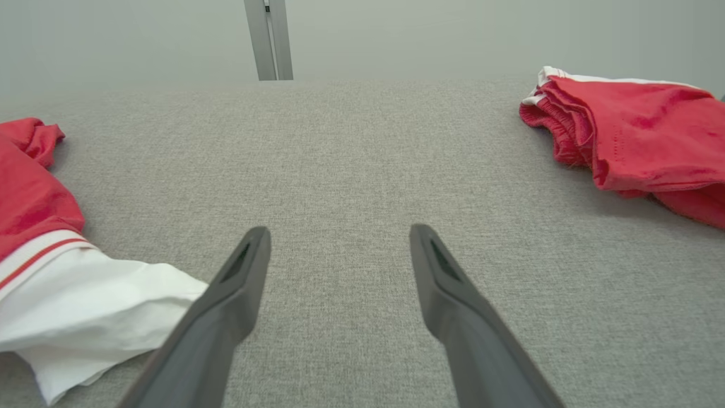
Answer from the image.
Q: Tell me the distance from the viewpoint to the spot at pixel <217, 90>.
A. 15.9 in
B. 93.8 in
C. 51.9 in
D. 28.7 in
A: A. 15.9 in
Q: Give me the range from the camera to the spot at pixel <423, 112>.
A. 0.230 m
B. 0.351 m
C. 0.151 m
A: B. 0.351 m
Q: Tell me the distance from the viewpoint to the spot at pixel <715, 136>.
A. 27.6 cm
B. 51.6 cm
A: A. 27.6 cm
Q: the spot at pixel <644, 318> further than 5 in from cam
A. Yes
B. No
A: A. Yes
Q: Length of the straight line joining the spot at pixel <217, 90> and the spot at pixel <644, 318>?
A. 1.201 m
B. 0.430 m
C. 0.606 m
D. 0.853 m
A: B. 0.430 m
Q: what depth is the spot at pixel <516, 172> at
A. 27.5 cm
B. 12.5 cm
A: A. 27.5 cm
